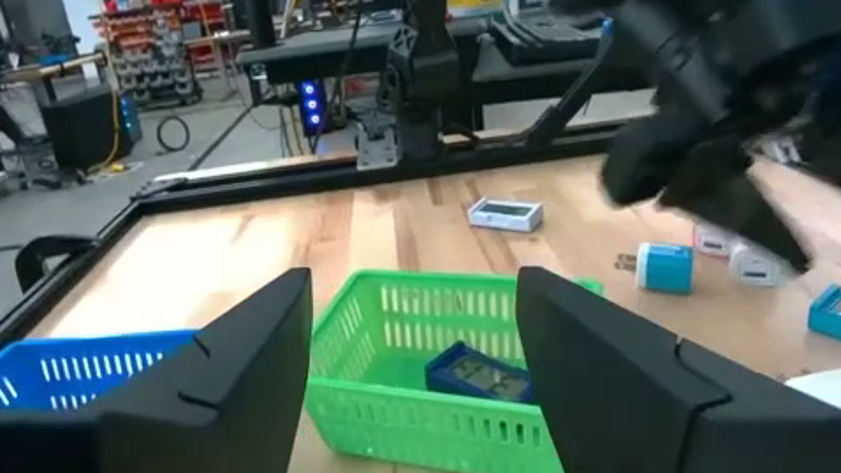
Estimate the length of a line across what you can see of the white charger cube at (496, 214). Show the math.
Physical size ≈ 6.6 cm
Opposite edges: (468, 212), (540, 218)
Apparent size = √((540 − 468)² + (218 − 212)²) = 72 px
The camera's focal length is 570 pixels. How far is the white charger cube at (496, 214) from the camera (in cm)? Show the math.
Distance from the camera = focal length × physical size ÷ apparent size = 570 × 6.6 ÷ 72 = 52.2 cm
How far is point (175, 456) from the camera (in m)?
0.048
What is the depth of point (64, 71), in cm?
440.1
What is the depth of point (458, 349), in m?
0.340
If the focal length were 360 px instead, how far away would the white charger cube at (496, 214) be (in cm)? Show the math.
Distance from the camera = focal length × physical size ÷ apparent size = 360 × 6.6 ÷ 72 = 33.0 cm
